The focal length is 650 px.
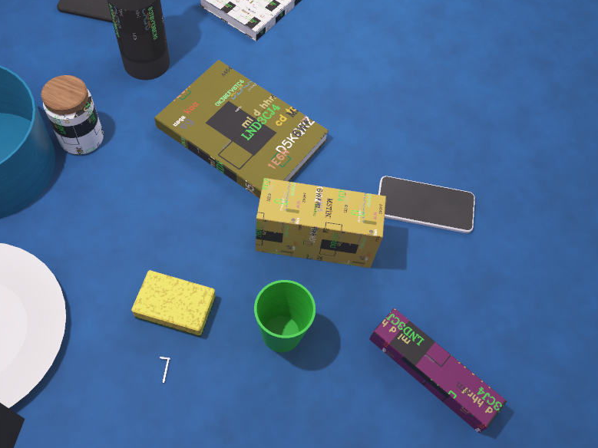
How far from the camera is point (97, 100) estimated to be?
3.391 feet

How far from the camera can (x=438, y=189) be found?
0.988 m

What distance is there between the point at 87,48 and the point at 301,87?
1.191ft

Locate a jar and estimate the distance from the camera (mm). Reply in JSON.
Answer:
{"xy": [72, 114], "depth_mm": 901}

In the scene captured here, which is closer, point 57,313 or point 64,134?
point 57,313

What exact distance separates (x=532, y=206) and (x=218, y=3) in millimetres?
626

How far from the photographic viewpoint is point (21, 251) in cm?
88.3

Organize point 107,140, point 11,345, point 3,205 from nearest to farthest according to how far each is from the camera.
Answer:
point 11,345 → point 3,205 → point 107,140

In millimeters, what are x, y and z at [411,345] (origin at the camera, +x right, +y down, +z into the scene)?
(146, 158, 839)

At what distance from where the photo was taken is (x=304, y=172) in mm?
996

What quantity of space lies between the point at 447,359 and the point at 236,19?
66.3 cm

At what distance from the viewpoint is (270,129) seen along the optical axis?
100.0cm

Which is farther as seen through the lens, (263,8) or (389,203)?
(263,8)

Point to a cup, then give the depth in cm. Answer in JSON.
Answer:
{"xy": [284, 314], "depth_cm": 87.5}

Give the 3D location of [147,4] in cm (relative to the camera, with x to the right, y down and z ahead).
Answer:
(-21.8, -31.5, 92.8)

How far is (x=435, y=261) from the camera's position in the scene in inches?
36.97

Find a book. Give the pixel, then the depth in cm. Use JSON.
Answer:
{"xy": [241, 128], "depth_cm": 99.7}

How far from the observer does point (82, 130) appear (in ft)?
3.056

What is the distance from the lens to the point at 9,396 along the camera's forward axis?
2.608 ft

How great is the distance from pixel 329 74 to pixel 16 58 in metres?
0.516

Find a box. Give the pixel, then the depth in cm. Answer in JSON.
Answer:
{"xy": [319, 222], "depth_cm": 84.3}
